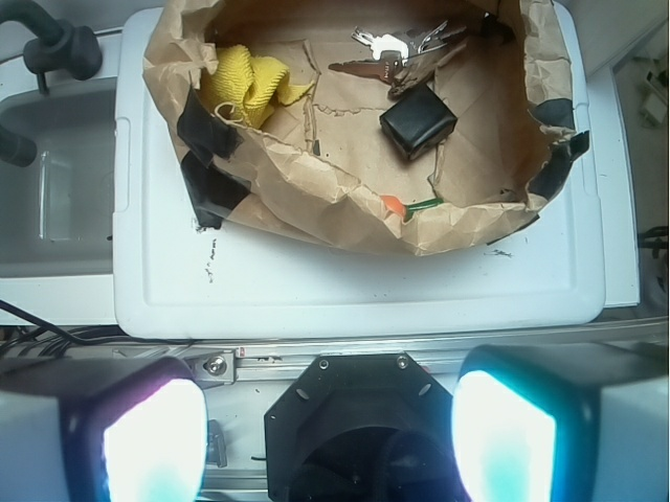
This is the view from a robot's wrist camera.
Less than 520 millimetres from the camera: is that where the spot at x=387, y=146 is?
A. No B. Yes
B

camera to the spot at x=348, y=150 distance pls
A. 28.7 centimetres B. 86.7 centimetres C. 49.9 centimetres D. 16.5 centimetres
A

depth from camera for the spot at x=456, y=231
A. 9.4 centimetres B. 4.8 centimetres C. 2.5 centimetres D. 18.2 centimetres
D

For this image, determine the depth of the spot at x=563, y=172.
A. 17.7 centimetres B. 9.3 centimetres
A

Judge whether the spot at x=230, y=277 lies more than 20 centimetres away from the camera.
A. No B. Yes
B

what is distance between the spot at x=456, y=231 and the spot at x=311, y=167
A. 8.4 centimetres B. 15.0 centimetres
A

